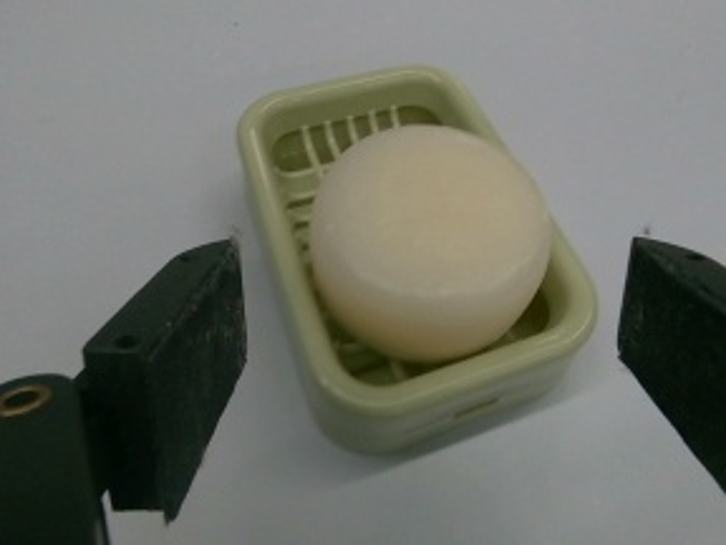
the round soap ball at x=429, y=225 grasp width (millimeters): 65
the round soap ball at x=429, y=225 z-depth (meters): 0.143
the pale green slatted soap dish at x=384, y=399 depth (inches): 5.3
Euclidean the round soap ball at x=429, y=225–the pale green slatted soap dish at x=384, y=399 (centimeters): 4.6
